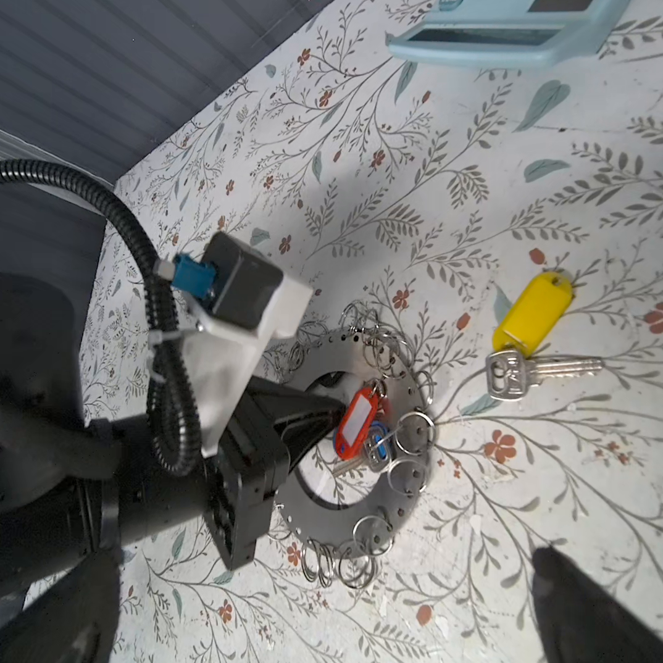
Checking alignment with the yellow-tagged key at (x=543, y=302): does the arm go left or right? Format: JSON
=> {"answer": "right"}
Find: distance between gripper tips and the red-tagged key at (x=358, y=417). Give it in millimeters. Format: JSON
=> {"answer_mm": 177}
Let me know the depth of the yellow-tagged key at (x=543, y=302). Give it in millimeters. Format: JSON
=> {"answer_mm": 212}
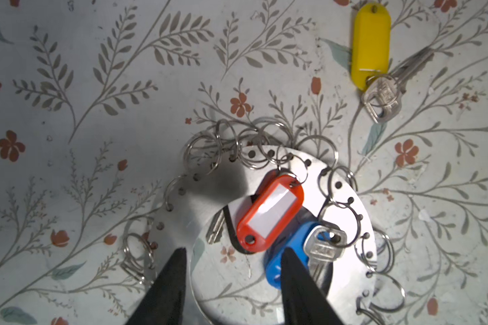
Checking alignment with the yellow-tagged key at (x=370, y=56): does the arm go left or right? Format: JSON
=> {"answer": "right"}
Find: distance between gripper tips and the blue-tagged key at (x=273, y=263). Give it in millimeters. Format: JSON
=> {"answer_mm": 55}
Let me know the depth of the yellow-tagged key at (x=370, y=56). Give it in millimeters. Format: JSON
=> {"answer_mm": 135}
